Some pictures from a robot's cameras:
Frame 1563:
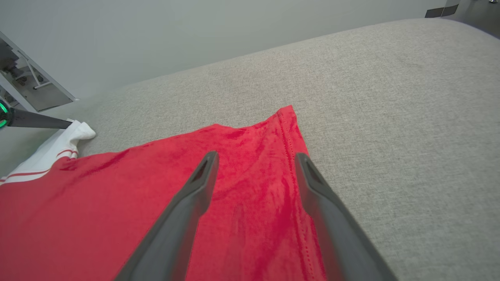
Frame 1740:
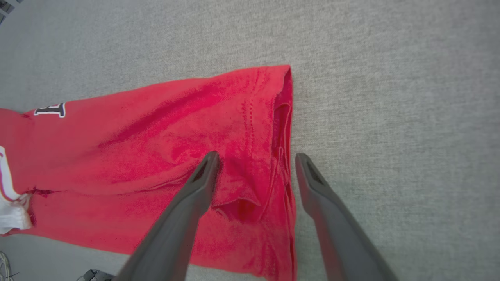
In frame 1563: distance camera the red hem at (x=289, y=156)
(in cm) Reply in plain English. The camera is 16.1 cm from the red hem at (x=289, y=156).
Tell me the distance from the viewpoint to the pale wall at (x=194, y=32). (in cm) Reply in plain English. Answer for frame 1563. 49.2 cm, roughly.
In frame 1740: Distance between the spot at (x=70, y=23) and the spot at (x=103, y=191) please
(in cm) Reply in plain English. approx 22.5 cm
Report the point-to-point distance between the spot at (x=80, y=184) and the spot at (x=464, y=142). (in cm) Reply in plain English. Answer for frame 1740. approx 28.1 cm
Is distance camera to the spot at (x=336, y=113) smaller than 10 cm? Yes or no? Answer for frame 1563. No
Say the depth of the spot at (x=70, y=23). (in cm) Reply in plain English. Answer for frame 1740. Depth: 22.9 cm.
